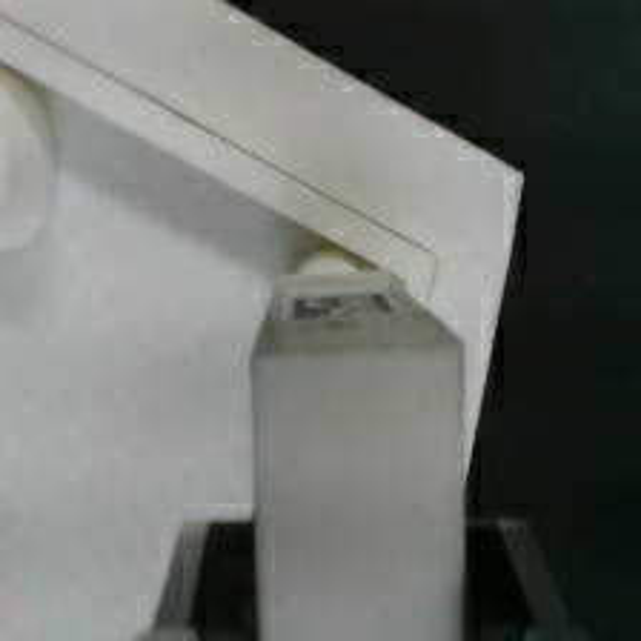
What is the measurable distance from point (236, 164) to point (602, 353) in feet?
0.45

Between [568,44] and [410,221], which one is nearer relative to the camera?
[410,221]

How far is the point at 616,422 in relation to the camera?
170 millimetres

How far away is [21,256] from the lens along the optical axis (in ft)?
0.51

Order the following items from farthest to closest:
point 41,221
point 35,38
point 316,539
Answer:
1. point 41,221
2. point 35,38
3. point 316,539

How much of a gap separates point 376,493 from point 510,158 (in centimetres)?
12.1

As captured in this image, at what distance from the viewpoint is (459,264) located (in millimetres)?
135

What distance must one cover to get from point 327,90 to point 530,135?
7.8 cm

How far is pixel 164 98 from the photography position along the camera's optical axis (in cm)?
12.8

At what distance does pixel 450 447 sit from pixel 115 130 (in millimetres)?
133

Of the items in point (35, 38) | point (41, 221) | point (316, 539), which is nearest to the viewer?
point (316, 539)

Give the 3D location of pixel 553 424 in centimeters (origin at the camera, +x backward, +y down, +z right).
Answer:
(-16.9, 2.3, 8.5)

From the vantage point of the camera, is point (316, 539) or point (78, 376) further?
point (78, 376)

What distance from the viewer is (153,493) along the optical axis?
16.5cm

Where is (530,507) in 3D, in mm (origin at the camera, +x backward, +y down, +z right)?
(-172, 41, 78)

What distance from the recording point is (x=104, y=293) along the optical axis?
0.520 ft

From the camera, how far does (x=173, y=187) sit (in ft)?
0.51

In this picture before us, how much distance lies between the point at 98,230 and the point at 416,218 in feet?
0.35

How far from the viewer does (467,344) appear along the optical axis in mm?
136

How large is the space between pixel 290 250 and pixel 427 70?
2.34 inches

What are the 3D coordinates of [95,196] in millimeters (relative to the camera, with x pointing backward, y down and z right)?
(-155, -23, -78)

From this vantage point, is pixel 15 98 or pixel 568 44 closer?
pixel 15 98

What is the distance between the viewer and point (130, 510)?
0.543ft
